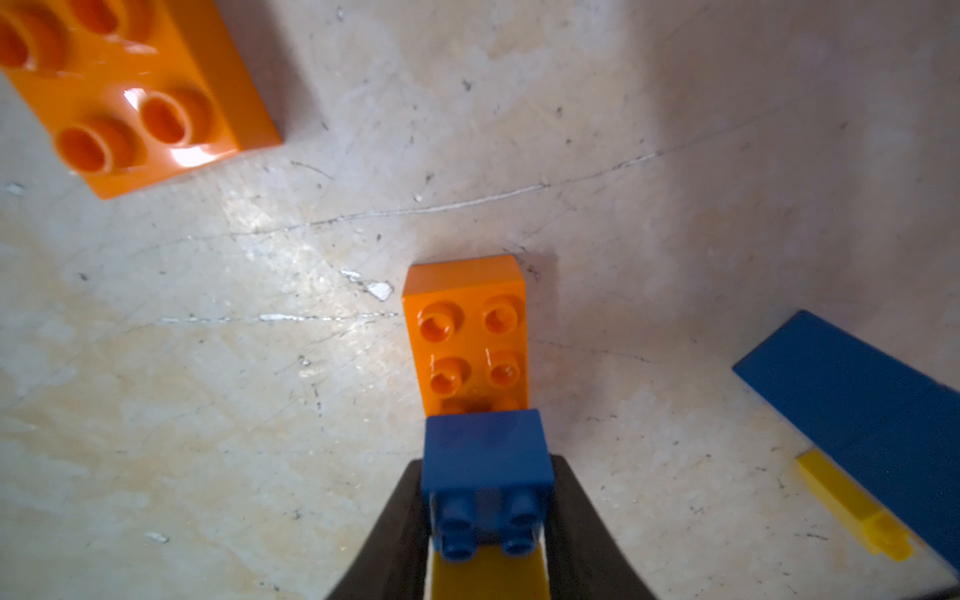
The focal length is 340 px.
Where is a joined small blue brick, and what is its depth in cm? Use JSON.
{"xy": [488, 469], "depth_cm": 8.0}
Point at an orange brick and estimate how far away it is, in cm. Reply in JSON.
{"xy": [465, 298], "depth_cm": 8.6}
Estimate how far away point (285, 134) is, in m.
0.085
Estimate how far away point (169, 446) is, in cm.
12.0
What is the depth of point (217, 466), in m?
0.126
